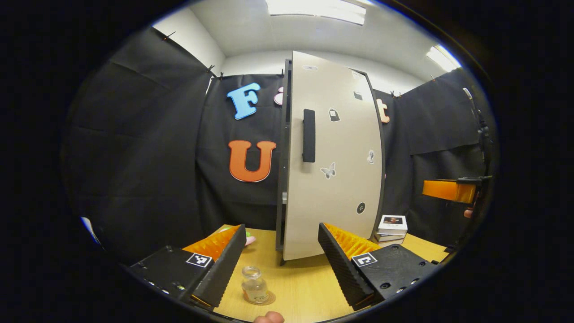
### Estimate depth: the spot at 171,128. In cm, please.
62.3

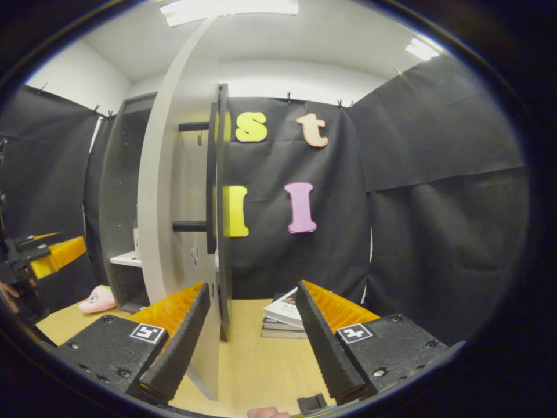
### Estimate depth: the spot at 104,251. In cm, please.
36.3

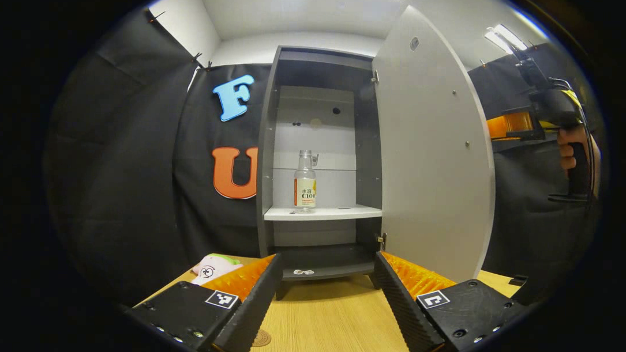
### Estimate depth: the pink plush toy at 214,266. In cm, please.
51.5

